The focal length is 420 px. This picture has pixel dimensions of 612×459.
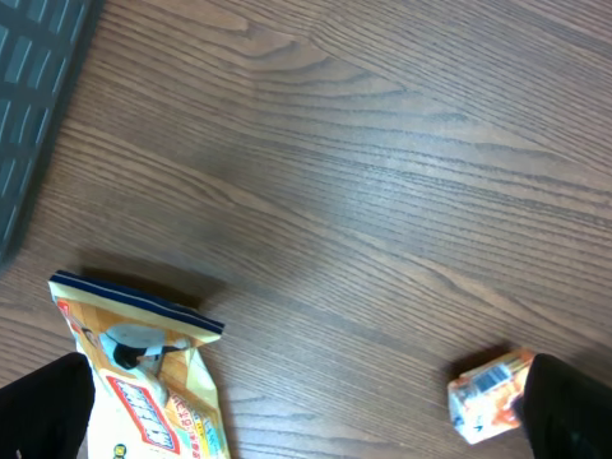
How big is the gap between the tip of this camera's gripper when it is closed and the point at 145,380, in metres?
0.23

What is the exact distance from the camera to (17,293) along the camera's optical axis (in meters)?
0.34

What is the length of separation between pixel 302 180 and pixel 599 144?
0.24 meters

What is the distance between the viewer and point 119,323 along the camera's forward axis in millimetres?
295

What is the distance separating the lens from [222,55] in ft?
1.05

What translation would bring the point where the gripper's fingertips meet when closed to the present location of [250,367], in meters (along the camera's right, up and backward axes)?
(-0.046, -0.086, -0.263)

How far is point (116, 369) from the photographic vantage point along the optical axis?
29.1 centimetres

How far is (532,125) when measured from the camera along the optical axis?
33.3cm

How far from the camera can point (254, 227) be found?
34.0 cm

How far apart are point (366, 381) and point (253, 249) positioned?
0.502 feet

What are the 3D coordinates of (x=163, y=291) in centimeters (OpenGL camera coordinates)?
(-12.0, -5.2, -34.7)

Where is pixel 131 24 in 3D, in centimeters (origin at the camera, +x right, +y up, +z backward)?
(-13.4, 15.8, -31.6)

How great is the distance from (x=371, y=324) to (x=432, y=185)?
0.13 metres

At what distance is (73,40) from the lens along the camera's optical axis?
27.3 cm

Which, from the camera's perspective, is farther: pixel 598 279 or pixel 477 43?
pixel 598 279

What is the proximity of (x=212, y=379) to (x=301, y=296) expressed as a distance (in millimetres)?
108

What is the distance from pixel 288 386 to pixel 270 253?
12.0cm

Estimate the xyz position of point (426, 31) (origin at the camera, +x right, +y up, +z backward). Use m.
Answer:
(0.093, 0.154, -0.321)

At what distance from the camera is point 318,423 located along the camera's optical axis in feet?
1.21

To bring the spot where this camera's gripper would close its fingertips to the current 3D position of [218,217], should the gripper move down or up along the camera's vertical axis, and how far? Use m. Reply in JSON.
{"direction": "up", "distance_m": 0.044}

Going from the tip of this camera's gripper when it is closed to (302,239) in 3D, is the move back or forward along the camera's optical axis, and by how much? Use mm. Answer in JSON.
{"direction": "forward", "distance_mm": 247}

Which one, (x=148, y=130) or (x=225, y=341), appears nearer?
(x=148, y=130)

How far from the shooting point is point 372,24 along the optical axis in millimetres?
320

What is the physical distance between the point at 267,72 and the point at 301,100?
0.113 feet
